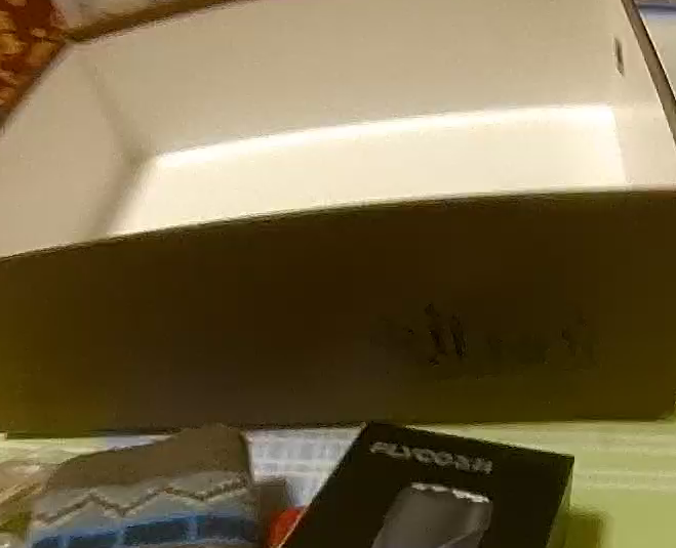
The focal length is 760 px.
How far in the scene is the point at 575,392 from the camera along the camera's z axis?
0.282m

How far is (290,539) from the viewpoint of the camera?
0.729 ft

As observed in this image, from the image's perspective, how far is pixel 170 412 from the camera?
35.5 centimetres

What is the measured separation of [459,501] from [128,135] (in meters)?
0.375

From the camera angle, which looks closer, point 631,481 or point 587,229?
point 587,229

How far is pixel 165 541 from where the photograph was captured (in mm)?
260

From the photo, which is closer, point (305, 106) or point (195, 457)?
point (195, 457)

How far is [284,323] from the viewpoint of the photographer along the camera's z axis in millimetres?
289

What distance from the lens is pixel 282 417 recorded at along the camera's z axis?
1.103 ft

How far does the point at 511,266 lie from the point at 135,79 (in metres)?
0.350

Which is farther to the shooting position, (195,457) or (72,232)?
(72,232)

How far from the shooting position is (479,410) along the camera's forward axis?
0.992 feet

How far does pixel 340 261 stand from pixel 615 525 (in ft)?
0.488

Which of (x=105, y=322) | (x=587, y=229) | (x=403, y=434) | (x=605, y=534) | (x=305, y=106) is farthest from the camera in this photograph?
(x=305, y=106)

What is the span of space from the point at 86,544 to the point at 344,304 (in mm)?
132

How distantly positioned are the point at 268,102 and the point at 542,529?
1.215 ft

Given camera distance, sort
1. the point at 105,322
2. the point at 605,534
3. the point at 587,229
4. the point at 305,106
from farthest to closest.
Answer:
1. the point at 305,106
2. the point at 105,322
3. the point at 605,534
4. the point at 587,229

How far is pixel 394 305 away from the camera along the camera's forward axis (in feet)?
0.886

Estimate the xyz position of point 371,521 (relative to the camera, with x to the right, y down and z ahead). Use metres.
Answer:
(0.010, 0.075, 0.224)

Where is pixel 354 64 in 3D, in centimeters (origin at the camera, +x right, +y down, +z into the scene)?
(0.9, -13.5, 47.6)

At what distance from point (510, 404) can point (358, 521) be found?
3.83 inches

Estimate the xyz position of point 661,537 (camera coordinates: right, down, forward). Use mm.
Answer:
(127, 98, 267)

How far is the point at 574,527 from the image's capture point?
27.9cm
